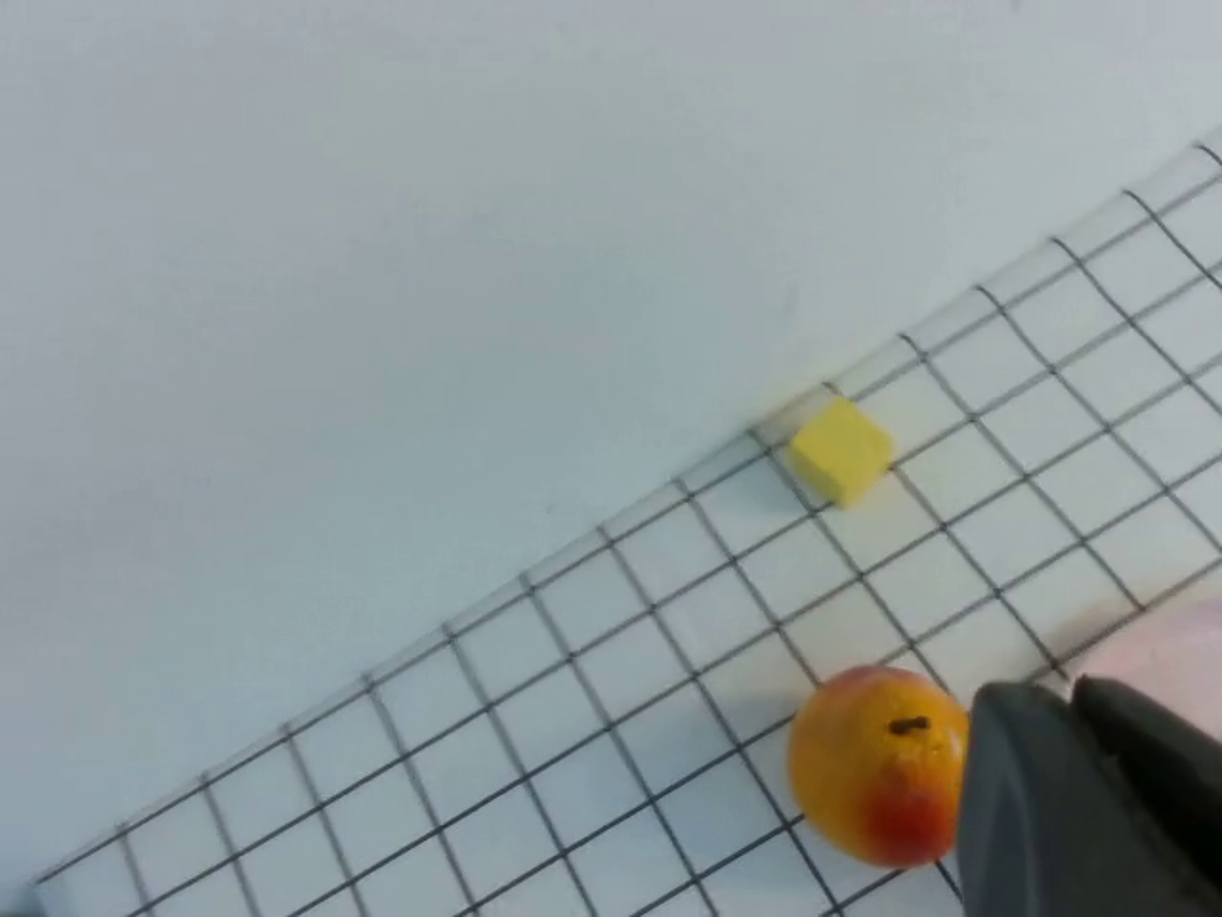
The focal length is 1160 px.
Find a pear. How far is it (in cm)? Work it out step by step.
Position in the image: (875, 759)
Endpoints: (863, 860), (887, 667)
Span in the image = √((887 - 863)² + (860 - 667)²) = 194 px
Physical span ≈ 8.1 cm
Depth = focal length × physical span / span in the image = 1160 × 8.1 / 194 = 48.4 cm
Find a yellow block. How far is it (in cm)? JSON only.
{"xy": [839, 451], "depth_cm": 59.5}
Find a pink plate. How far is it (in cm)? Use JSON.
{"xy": [1173, 658], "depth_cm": 54.2}
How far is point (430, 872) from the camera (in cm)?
58.3
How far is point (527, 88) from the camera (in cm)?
34.4
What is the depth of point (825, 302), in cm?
56.3
